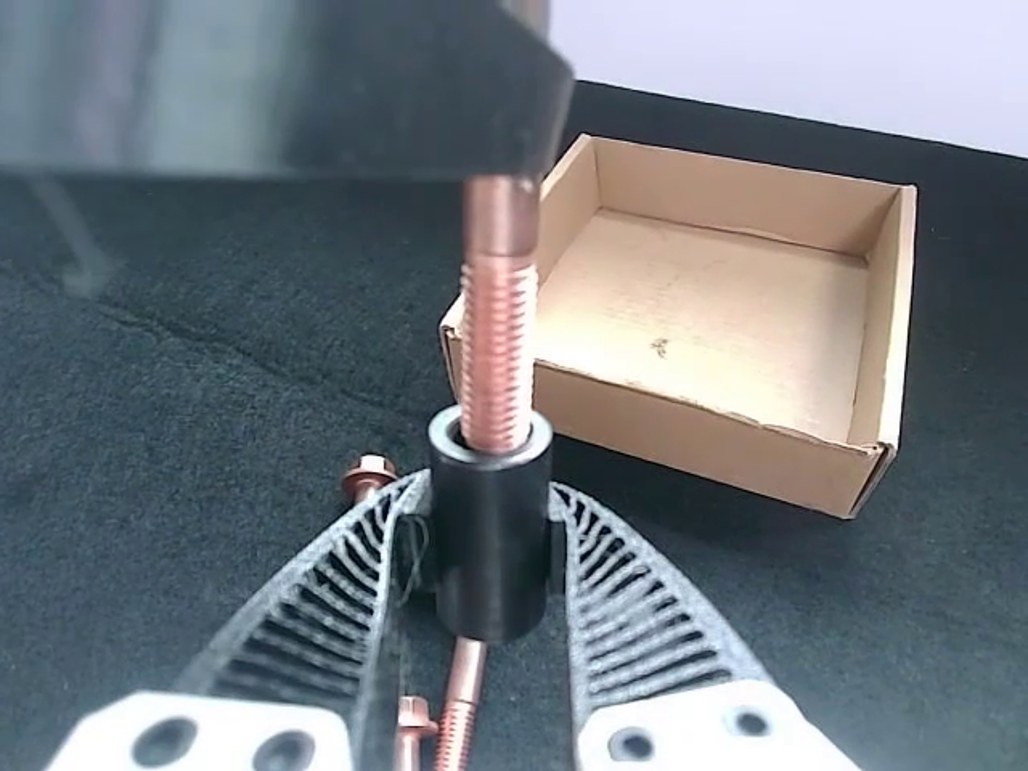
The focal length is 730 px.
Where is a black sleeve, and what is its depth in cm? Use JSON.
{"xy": [487, 540], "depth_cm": 11.6}
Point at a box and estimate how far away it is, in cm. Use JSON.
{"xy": [887, 304], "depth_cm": 28.0}
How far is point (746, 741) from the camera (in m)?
0.074
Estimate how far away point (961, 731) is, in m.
0.214
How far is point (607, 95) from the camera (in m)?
0.477
